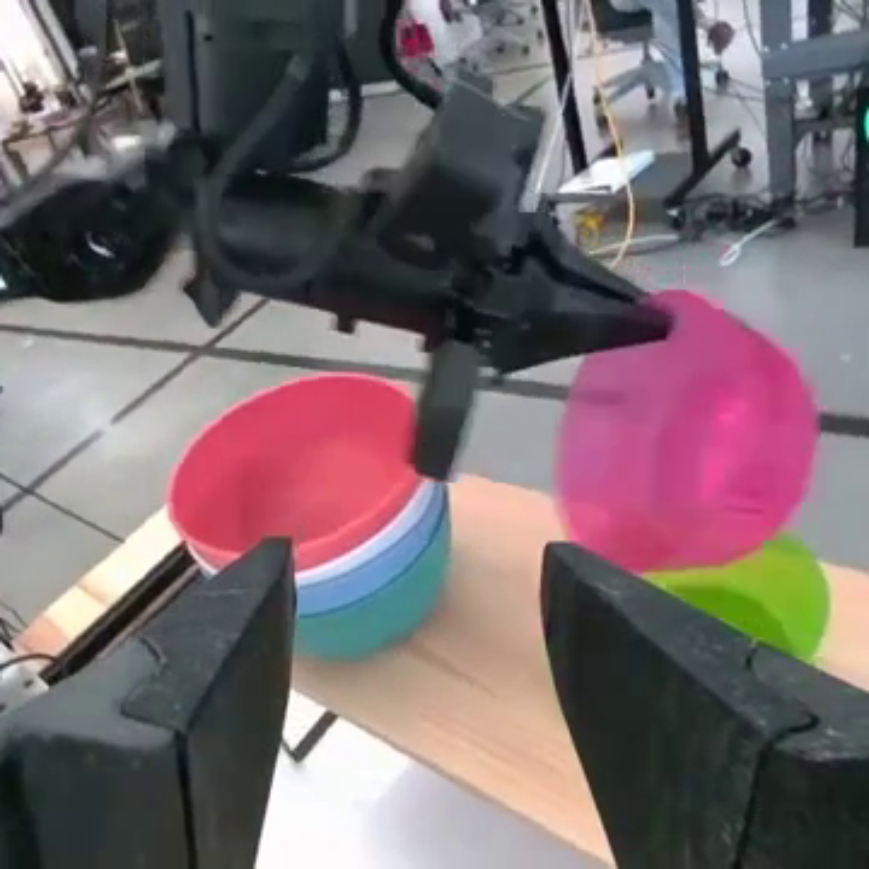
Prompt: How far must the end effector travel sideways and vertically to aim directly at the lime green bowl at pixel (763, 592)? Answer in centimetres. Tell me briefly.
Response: I'd say 19.9 cm right and 15.4 cm down.

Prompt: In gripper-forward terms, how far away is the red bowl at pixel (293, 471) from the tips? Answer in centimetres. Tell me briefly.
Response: 38.0 cm in the pointing direction.

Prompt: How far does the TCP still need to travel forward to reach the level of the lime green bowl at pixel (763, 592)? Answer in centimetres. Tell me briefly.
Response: Something like 24.6 cm.

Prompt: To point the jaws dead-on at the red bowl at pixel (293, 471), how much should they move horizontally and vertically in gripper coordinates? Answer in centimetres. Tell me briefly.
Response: It's 4.6 cm left and 14.5 cm down.

